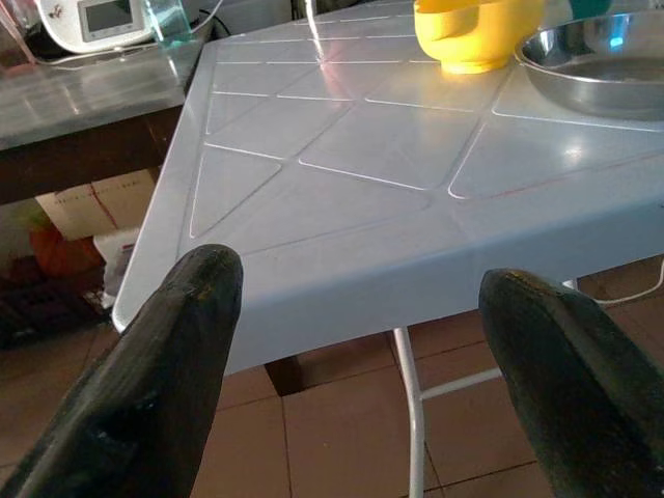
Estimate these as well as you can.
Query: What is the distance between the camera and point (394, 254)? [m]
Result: 0.198
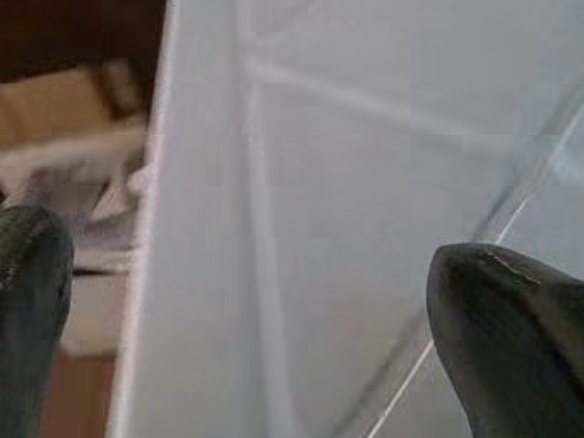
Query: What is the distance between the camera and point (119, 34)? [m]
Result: 0.459
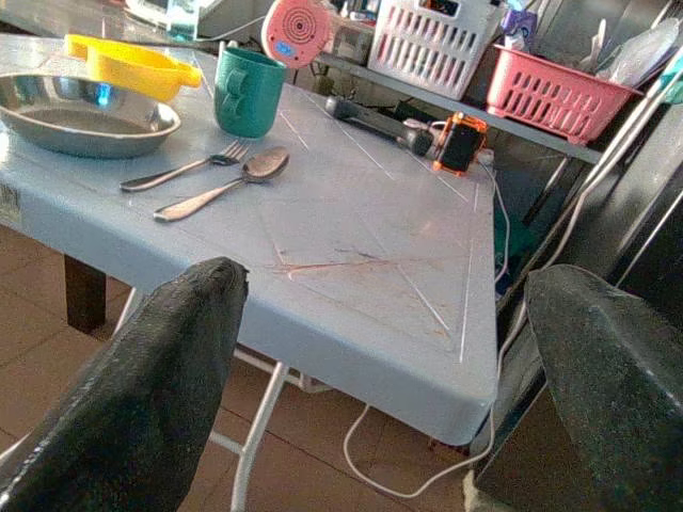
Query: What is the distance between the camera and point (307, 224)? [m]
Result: 0.408
